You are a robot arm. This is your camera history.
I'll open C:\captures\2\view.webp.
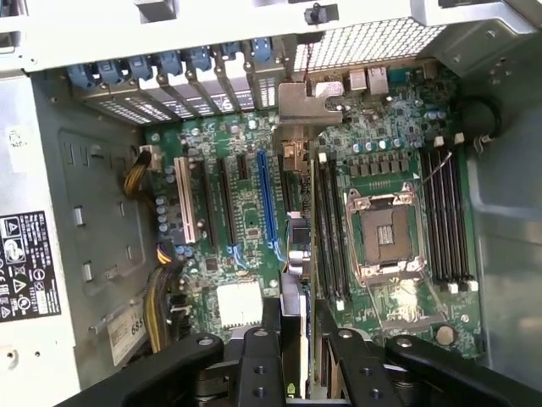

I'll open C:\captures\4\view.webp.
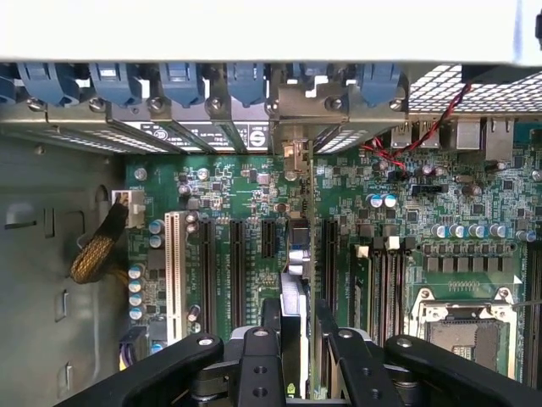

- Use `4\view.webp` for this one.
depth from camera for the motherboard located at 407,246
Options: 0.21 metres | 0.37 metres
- 0.21 metres
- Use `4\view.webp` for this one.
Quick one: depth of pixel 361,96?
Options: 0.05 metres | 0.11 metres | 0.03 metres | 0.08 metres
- 0.11 metres
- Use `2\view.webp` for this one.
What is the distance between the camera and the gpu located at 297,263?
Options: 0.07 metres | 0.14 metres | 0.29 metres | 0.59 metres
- 0.14 metres
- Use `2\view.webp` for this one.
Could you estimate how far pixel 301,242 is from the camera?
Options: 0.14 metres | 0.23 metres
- 0.14 metres
